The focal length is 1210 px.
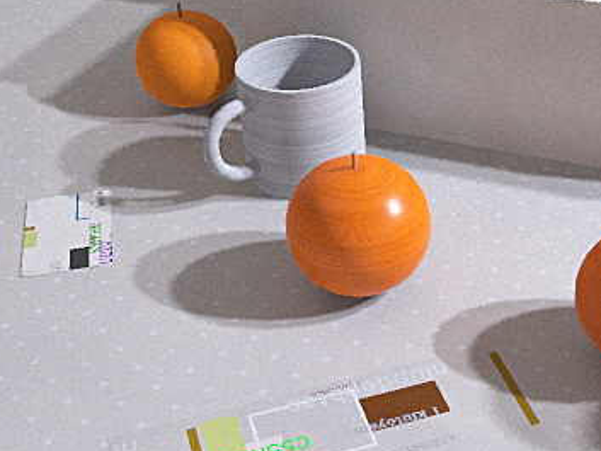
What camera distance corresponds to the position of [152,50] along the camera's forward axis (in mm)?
869

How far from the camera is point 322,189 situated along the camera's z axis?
66.8 centimetres

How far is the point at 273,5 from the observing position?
842mm

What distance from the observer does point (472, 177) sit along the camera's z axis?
79.9 centimetres

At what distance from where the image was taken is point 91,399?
653 millimetres

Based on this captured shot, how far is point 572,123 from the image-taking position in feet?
2.583

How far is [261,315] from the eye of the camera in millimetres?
698
